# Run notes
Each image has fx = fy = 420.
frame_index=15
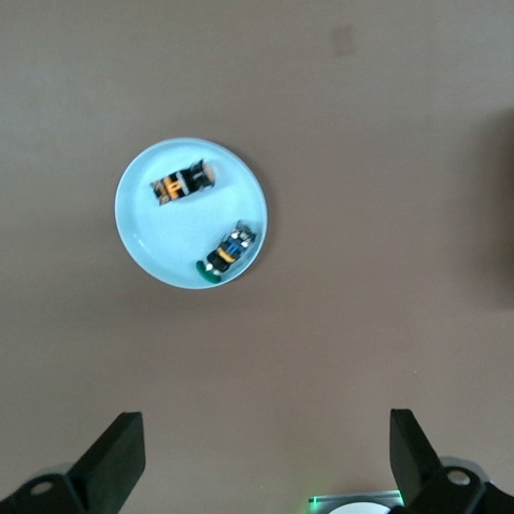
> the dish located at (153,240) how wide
7.3 in
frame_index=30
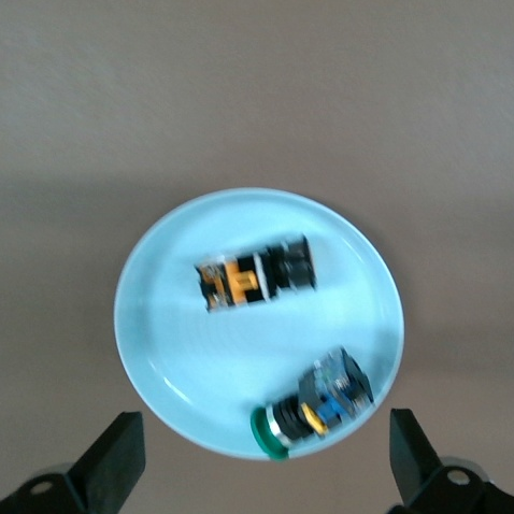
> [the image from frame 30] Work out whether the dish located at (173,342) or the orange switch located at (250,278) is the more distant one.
the dish
